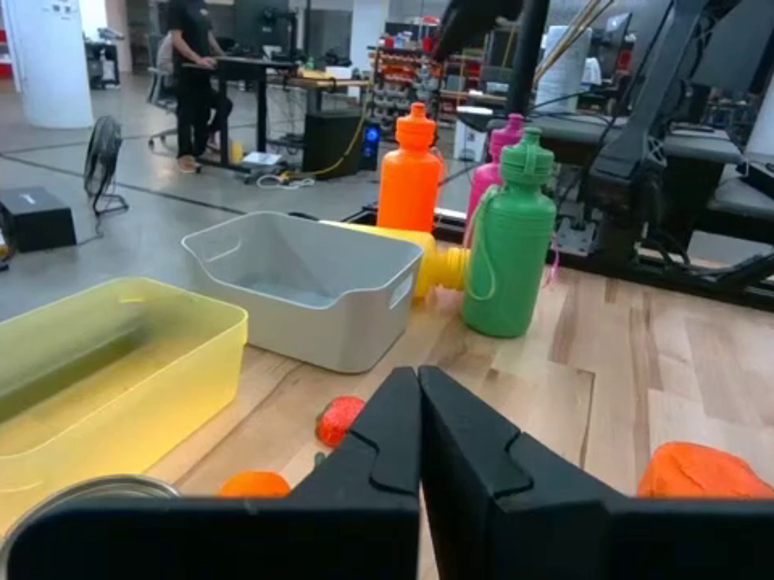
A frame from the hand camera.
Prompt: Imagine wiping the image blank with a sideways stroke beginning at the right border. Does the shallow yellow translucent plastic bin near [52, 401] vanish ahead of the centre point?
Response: no

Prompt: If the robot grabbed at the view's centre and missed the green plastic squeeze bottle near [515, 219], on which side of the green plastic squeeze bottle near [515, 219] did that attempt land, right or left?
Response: left

